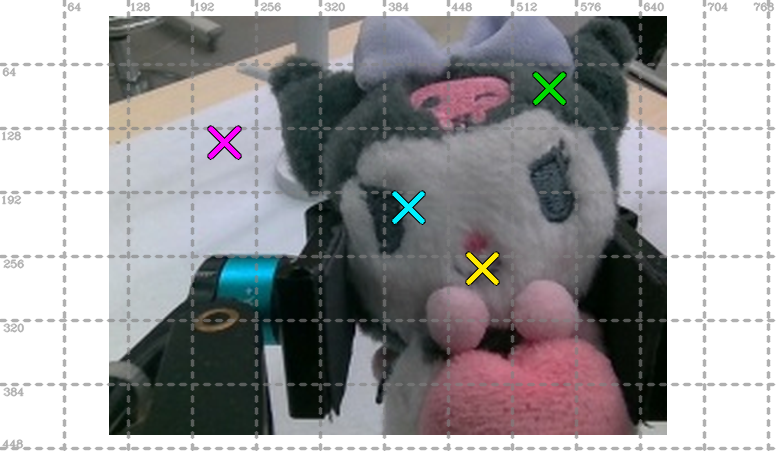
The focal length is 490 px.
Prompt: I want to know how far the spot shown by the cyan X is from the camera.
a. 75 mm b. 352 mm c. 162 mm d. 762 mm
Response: a

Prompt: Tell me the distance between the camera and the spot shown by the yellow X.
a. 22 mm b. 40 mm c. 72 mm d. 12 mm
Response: c

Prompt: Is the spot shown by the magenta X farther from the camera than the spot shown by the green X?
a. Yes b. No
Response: a

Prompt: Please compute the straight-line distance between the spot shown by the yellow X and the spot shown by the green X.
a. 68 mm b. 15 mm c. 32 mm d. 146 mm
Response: c

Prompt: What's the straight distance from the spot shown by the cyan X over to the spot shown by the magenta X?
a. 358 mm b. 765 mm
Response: a

